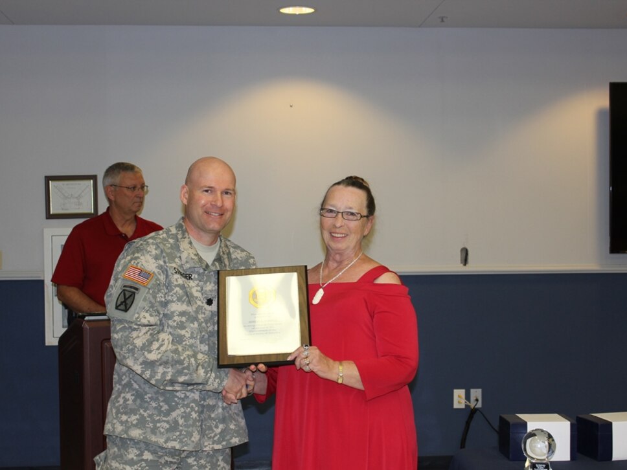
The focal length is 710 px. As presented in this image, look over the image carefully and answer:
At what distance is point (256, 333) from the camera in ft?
7.28

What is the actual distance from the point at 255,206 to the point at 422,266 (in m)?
1.16

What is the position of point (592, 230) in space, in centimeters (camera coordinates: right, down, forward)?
(186, -3, 476)

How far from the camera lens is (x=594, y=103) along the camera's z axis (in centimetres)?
476

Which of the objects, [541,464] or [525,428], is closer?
[541,464]

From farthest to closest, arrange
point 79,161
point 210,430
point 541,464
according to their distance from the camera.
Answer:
point 79,161 > point 210,430 > point 541,464

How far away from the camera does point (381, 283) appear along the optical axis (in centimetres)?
226

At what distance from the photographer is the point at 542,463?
6.34 feet

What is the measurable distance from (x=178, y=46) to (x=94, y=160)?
906 mm

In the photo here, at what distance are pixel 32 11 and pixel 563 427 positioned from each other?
3658 mm

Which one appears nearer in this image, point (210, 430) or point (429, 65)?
point (210, 430)

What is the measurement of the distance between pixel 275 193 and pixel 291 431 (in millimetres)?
2516

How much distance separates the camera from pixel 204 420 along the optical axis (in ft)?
7.63

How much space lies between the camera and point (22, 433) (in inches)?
178

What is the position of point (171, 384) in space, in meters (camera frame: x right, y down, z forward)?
(-0.44, 0.46, 2.20)

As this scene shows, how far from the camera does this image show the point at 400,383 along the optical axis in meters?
2.19

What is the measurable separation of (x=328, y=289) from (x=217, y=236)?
0.44 meters

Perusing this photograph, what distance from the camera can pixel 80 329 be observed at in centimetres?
278

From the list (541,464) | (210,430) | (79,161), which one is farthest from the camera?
(79,161)

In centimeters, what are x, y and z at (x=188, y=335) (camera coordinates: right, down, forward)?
(-40, 32, 227)

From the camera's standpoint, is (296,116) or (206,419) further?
(296,116)

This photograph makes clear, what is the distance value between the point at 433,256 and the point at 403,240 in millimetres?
220

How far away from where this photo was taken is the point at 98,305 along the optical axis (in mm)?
3947
